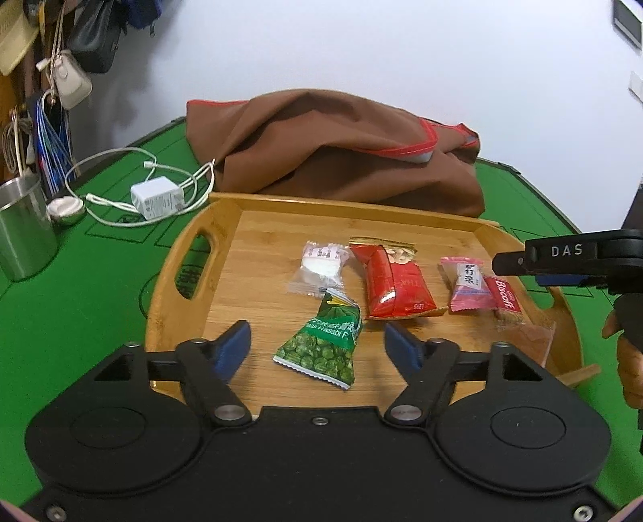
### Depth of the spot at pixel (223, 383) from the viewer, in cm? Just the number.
7.2

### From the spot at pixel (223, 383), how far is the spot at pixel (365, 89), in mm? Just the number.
788

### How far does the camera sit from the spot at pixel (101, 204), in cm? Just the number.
33.9

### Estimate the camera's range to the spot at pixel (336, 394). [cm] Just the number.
17.5

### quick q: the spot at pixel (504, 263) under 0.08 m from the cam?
no

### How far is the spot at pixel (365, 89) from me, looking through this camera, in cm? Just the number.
69.4

